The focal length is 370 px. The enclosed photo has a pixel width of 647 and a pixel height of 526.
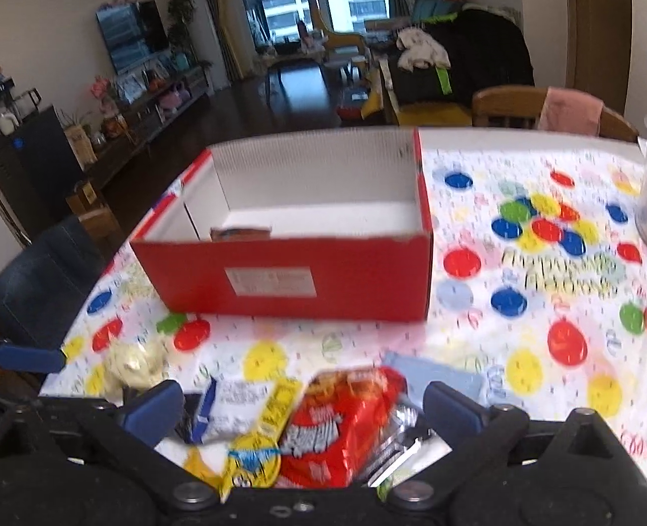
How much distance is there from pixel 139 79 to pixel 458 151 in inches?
147.52

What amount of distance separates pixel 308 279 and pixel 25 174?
2289mm

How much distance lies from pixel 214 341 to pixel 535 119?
91.8 centimetres

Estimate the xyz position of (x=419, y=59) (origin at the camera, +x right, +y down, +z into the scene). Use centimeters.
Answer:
(50.4, -106.4, 170.1)

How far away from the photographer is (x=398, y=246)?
282 mm

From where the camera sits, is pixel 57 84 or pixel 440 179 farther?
pixel 57 84

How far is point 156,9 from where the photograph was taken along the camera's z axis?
326.1cm

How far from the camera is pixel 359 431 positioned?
216 millimetres

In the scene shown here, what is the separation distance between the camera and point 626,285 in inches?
12.82

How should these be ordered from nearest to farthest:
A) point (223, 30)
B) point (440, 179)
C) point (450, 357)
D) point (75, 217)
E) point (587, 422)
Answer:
point (587, 422) → point (450, 357) → point (440, 179) → point (75, 217) → point (223, 30)

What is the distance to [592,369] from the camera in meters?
0.267

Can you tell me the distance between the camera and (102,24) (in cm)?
248.9

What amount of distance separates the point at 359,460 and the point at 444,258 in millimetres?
261

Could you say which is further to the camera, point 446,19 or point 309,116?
point 309,116

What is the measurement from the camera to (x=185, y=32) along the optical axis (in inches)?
144.46

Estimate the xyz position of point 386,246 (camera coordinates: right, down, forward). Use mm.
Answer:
(48, -13, 284)

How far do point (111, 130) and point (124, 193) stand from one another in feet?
2.124

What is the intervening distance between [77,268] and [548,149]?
89.8cm

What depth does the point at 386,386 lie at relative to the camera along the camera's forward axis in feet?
0.769

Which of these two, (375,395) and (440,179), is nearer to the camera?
(375,395)

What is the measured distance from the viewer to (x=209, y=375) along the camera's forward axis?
33.6 cm

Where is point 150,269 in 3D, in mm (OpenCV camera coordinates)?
(-177, 4, 356)

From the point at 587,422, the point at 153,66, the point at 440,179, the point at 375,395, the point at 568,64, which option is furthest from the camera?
the point at 153,66
